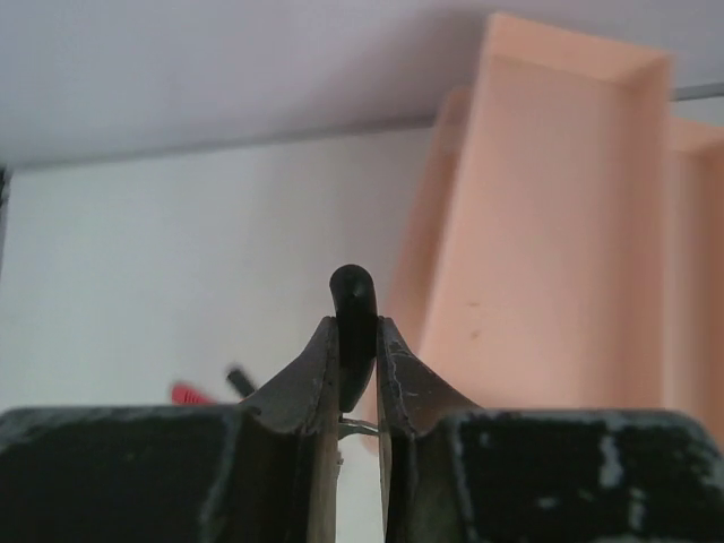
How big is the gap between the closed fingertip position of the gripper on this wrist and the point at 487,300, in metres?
0.214

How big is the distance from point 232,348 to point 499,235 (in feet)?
1.066

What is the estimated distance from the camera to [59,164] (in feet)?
1.891

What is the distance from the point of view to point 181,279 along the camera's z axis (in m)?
0.533

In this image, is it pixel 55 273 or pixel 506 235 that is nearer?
pixel 506 235

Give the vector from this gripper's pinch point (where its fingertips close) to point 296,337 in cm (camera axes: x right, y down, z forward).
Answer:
(-7.8, 5.8, 37.0)

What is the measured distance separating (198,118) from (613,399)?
0.545 meters

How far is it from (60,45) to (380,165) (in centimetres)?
37.8

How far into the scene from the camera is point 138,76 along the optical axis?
0.481 meters

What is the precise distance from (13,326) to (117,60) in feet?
1.057

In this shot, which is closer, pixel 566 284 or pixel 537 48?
pixel 566 284

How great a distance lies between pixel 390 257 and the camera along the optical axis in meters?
0.564

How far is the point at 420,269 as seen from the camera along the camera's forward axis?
55.4cm

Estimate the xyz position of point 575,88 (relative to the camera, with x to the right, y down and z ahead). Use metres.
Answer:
(0.205, -0.179, 0.426)

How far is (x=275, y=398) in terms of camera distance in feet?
0.264

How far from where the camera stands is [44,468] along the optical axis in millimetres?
31

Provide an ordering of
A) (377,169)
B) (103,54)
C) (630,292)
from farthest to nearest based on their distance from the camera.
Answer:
(377,169) > (103,54) > (630,292)

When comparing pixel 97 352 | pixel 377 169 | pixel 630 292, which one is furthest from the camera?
pixel 377 169

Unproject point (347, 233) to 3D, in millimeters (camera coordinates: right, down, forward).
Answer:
(-22, -50, 571)

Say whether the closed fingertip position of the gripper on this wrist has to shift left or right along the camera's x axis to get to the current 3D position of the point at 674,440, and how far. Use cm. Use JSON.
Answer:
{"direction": "right", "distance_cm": 2.5}

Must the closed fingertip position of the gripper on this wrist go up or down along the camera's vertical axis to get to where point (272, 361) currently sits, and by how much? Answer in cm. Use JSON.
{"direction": "down", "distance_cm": 8.4}

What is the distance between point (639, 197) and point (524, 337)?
167mm

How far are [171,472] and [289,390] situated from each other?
0.054m

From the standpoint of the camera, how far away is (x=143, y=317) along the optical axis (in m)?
0.514

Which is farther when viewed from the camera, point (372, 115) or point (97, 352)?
point (372, 115)

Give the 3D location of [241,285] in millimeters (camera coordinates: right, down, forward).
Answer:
(-151, 16, 536)

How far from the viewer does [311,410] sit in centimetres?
7.4
